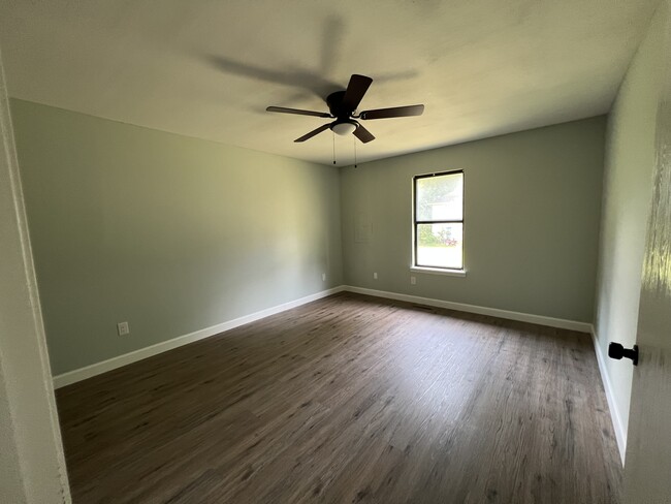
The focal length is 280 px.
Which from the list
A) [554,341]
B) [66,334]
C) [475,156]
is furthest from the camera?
[475,156]

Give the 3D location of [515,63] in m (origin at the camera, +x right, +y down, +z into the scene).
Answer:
(1.25, -1.31, 1.98)

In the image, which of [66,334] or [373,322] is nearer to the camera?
[66,334]

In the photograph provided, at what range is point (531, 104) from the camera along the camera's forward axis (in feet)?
8.83

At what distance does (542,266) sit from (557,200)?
2.64ft

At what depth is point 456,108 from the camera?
2.75m

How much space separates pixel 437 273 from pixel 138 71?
4.12 metres

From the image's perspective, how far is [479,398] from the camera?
2.21 m

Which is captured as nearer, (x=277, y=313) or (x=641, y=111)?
(x=641, y=111)

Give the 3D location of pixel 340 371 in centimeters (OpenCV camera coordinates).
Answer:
(4, 111, 264)

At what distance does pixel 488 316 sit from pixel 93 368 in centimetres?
459

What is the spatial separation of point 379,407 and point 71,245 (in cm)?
300

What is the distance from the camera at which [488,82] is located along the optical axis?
7.33ft

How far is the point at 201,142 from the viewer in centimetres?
343

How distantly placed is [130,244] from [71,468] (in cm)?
192

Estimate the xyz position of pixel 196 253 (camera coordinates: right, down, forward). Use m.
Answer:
(-1.68, 0.02, 3.45)

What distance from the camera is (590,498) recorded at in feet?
4.68

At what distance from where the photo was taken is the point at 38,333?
41 cm

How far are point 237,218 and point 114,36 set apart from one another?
2.38 meters

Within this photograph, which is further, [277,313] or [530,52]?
[277,313]

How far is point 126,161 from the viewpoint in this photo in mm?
2879

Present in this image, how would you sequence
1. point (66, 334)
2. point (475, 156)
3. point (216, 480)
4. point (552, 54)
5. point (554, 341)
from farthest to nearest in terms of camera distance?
point (475, 156) > point (554, 341) > point (66, 334) > point (552, 54) > point (216, 480)

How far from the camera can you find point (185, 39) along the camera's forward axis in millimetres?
1658
